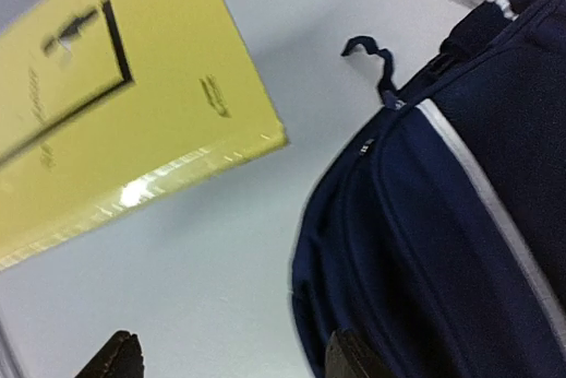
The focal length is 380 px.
### hmm, the book... left of my hand or right?
left

### Can you confirm the bag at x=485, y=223 lies to the right of the end effector? Answer yes or no.
yes

### The bag — how far ahead of the fingertips along the approach axis? Round it.
roughly 6 cm

### up or down in the cam view to aim at the book
up

